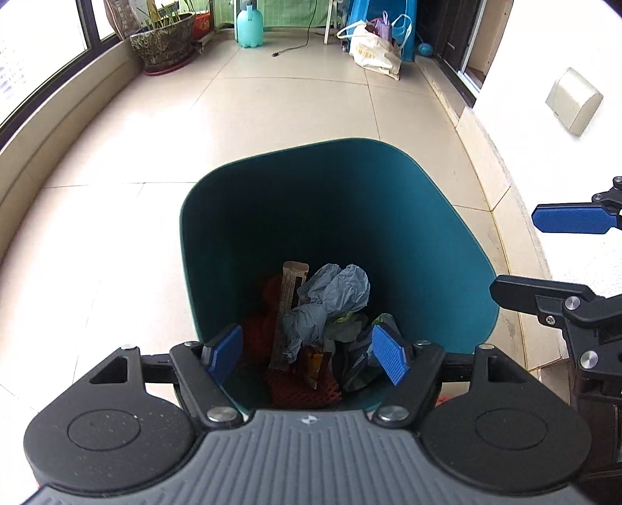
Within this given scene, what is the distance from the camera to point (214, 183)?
245 millimetres

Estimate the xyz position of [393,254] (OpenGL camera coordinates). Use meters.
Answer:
(0.103, 0.006, -0.340)

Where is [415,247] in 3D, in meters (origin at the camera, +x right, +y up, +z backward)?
(0.115, 0.013, -0.297)

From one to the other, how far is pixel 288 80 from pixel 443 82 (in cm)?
65.1

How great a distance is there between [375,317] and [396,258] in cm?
11.3

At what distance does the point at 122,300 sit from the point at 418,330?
20.08 inches

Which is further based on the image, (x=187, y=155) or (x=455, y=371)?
(x=187, y=155)

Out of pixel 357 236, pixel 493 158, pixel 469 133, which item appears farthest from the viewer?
pixel 469 133

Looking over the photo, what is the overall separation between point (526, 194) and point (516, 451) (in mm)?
665

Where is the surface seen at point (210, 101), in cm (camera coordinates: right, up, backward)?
(-33.1, 53.4, -83.1)

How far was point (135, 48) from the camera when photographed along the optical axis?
2.811 feet

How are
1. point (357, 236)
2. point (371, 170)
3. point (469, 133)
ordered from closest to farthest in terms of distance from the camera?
1. point (371, 170)
2. point (357, 236)
3. point (469, 133)

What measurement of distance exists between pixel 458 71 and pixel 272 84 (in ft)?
2.78

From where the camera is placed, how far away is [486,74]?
3.495 feet

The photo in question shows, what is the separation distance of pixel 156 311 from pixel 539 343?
0.72 metres

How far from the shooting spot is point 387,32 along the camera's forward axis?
0.85 meters

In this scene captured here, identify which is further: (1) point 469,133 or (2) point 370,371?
(1) point 469,133

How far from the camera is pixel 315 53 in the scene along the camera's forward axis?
1.10 metres

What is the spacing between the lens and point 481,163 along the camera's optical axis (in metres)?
0.67

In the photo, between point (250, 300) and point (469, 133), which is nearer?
point (250, 300)

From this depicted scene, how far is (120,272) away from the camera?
498 millimetres

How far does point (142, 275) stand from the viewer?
0.50 metres

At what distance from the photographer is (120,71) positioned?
884 millimetres
